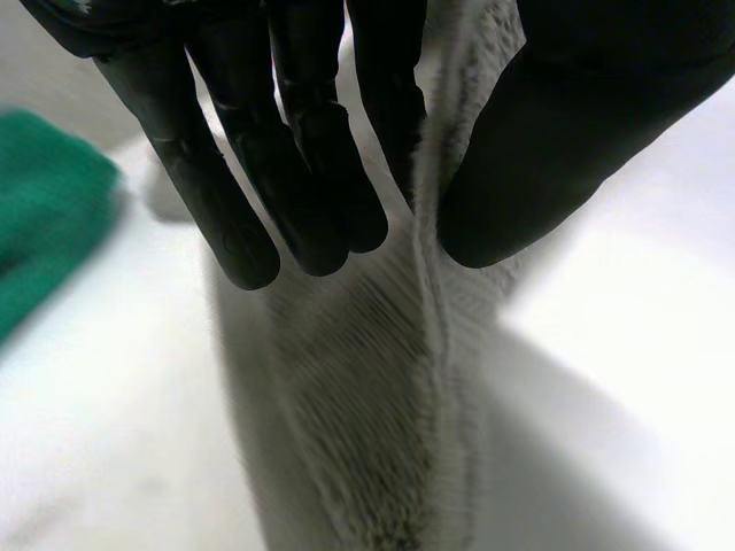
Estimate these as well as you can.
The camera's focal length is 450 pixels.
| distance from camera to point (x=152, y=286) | 27.9 cm. |
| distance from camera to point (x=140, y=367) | 23.3 cm. |
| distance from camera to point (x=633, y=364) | 17.0 cm. |
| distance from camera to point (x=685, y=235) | 19.4 cm. |
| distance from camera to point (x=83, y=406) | 22.4 cm. |
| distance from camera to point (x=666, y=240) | 19.5 cm. |
